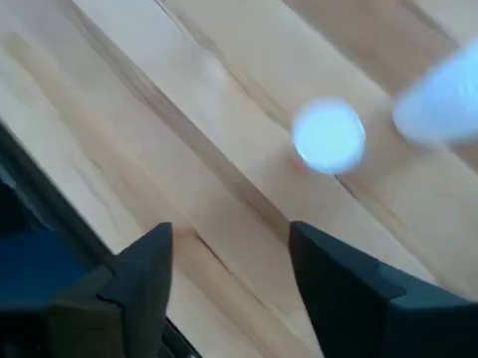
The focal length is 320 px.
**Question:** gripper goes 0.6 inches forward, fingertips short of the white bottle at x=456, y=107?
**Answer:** Yes.

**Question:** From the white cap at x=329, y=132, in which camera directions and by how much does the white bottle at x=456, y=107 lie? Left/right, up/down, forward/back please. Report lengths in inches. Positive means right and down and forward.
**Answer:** 1.9, -0.4, -0.2

